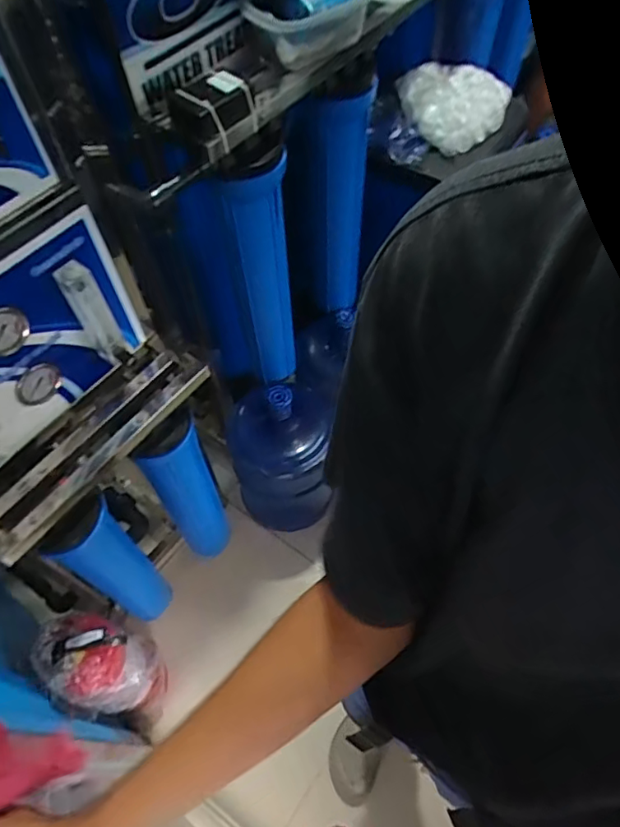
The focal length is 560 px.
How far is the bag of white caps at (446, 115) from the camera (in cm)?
105.5
